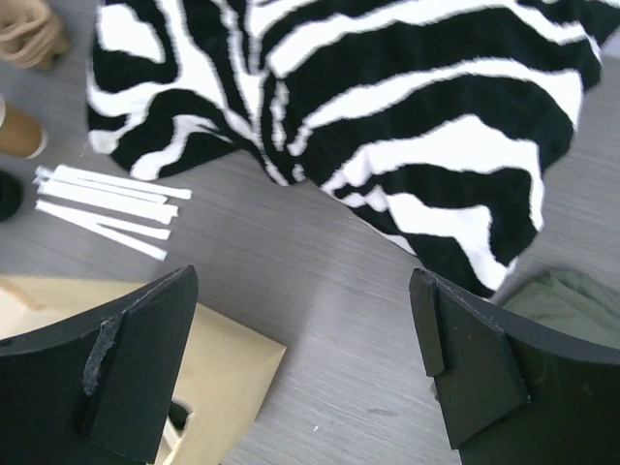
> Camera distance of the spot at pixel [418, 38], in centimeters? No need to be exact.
36cm
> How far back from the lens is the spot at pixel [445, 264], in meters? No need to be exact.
0.43m
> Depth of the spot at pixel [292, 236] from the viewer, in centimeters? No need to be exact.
53cm
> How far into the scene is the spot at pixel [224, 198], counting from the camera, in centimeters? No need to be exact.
56cm
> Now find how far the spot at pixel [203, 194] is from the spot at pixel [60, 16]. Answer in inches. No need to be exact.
17in
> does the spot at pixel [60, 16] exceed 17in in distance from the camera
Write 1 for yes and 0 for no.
1
